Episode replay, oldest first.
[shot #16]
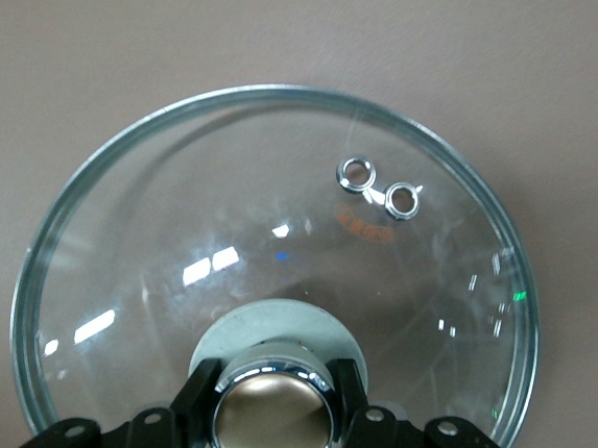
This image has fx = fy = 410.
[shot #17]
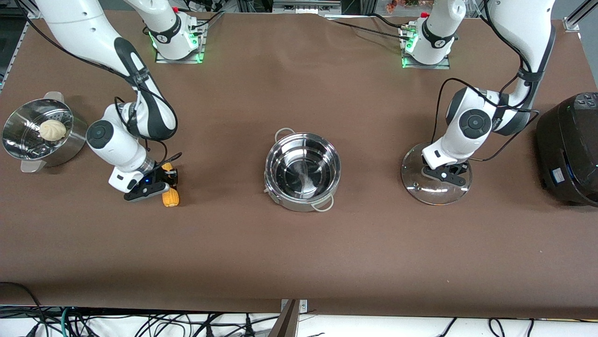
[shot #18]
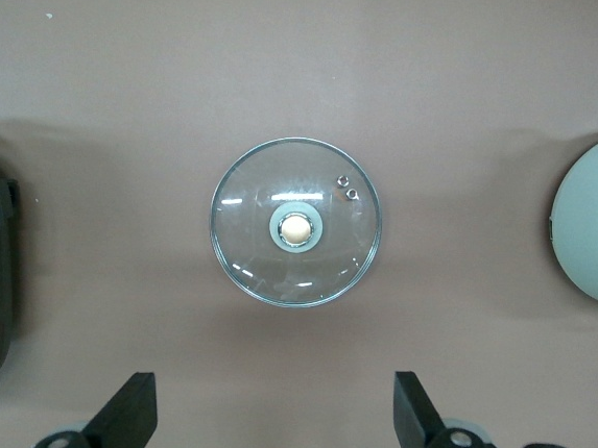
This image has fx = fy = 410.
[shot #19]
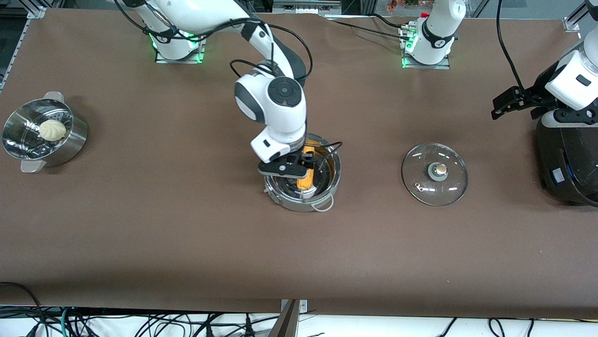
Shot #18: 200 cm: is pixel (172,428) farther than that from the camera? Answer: nope
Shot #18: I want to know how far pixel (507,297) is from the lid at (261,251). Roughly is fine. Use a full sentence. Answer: The estimated distance from the lid at (261,251) to pixel (507,297) is 36 cm.
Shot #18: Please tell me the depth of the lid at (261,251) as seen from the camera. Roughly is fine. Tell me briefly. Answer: The camera depth at the lid at (261,251) is 57 cm.
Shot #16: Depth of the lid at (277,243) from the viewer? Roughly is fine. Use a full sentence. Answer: The photo places the lid at (277,243) at a depth of 18 cm.
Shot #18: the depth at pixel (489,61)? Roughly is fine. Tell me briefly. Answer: The distance from the camera to pixel (489,61) is 54 cm.
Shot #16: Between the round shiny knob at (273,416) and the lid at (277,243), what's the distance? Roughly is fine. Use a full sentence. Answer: distance from the round shiny knob at (273,416) to the lid at (277,243) is roughly 8 cm
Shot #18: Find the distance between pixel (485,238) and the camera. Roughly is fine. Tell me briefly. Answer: The camera is separated from pixel (485,238) by 57 cm.
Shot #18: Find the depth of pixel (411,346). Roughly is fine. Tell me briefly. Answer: The camera depth at pixel (411,346) is 59 cm.
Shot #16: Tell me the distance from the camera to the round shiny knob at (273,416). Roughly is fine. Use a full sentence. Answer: The camera is separated from the round shiny knob at (273,416) by 12 cm.
